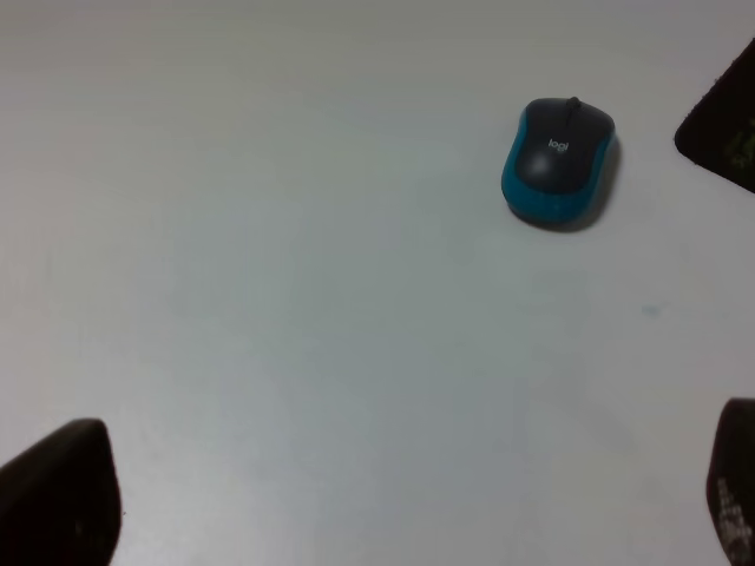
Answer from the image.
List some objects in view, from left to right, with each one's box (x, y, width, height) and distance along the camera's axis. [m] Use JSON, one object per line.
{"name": "blue black computer mouse", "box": [501, 98, 114, 126], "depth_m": 0.407}
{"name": "black mouse pad", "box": [675, 40, 80, 152], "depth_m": 0.461}

